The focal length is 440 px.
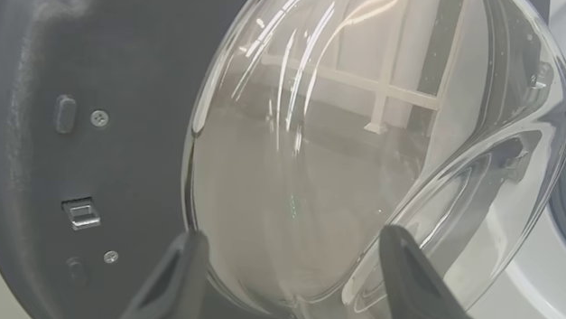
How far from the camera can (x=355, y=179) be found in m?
0.250

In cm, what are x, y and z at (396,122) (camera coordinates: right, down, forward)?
(6.7, -2.1, 25.8)

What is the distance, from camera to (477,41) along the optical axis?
29.6 cm

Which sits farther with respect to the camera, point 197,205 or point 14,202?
point 197,205

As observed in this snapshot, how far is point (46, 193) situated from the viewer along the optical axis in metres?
0.192

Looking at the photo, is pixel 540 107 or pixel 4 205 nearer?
pixel 4 205

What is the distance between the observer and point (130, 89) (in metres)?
0.200

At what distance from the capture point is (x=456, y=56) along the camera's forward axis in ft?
0.934

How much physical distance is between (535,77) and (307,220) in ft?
0.647

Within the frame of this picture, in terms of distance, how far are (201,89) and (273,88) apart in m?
0.035

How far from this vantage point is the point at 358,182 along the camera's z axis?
0.824 ft

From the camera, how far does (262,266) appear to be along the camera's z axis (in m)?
0.248

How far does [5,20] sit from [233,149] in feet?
0.359

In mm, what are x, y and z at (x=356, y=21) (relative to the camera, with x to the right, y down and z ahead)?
(38, -71, 235)

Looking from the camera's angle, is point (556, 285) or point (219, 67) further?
point (556, 285)

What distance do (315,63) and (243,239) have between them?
102 millimetres

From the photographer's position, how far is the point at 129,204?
22.1 centimetres
